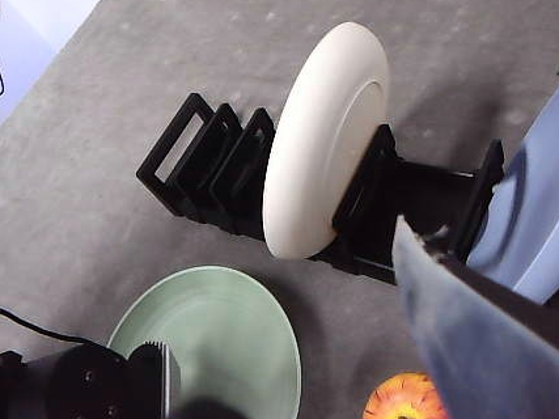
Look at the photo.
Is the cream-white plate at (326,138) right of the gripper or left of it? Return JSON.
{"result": "right"}
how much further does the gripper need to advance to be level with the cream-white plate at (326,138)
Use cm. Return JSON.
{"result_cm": 26}
